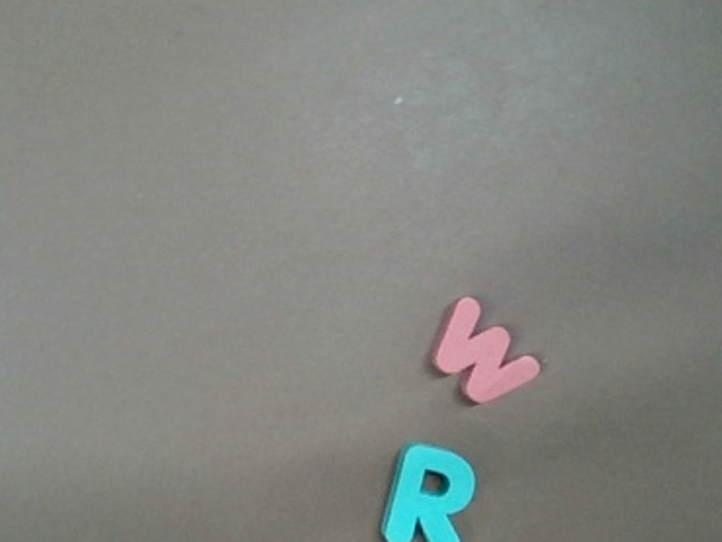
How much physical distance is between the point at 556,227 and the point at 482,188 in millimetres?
29

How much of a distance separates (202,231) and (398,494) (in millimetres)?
106

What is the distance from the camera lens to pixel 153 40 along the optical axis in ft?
0.811

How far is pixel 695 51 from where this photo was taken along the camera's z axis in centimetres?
26.9

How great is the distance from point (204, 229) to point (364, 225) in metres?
0.052

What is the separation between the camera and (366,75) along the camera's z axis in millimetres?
255

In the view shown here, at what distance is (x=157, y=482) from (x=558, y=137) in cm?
17.6

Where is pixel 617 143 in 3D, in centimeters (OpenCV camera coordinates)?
(8.7, -4.3, 26.4)

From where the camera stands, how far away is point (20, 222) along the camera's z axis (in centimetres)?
23.9

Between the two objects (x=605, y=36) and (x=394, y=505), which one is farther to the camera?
(x=605, y=36)

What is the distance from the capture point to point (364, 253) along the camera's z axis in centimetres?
25.2

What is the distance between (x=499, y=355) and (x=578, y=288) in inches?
1.47

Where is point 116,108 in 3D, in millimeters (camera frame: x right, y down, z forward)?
(-79, -52, 245)

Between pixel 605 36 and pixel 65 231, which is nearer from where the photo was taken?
pixel 65 231

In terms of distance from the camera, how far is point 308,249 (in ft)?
0.820

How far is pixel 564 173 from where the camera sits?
10.29 inches

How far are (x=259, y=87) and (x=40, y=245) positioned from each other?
0.286 feet

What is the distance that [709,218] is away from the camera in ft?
0.875

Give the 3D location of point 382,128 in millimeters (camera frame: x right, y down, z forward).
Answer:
(7, -47, 255)

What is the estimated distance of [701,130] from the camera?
268 mm

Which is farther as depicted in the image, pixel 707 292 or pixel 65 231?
pixel 707 292
